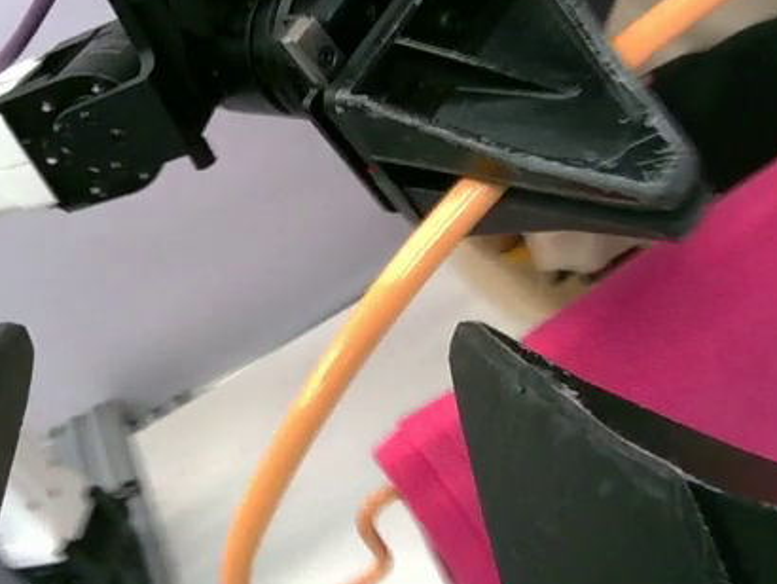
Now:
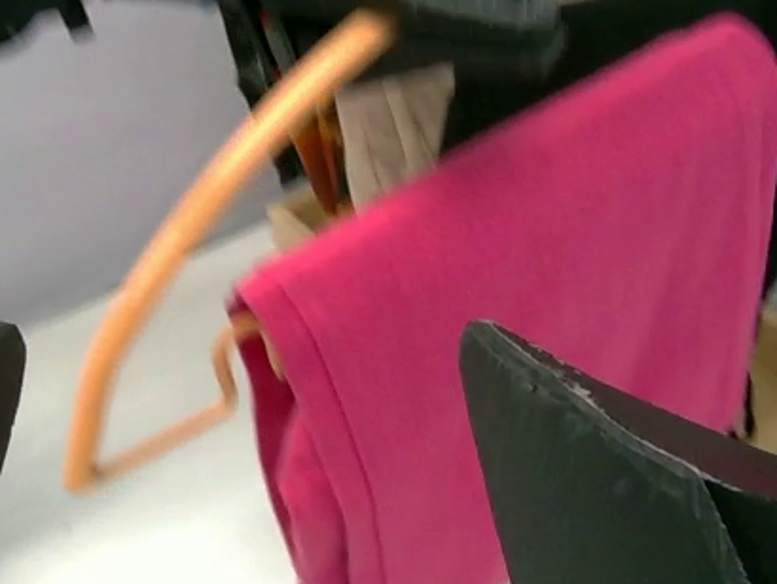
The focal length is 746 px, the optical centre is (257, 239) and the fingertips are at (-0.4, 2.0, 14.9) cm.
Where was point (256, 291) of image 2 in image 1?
[394, 454]
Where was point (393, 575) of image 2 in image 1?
out of view
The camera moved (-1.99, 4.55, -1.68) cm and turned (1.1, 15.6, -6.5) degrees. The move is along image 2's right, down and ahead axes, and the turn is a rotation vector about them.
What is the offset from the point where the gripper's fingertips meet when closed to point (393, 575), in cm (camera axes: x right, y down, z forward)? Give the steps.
Same point in image 1: out of view, so can't triangulate
Estimated depth ≈ 26.7 cm
Right of the camera = (x - centre x) · depth / focal length = (393 - 257) · 26.7 / 746 = 4.9 cm
Down from the camera = (y - centre y) · depth / focal length = (575 - 239) · 26.7 / 746 = 12.0 cm
From the fingertips = (right, down, depth) - fingertips = (4.9, 12.0, 26.7) - (-0.4, 2.0, 14.9) = (5.3, 10.0, 11.8) cm
Between the fingers? no
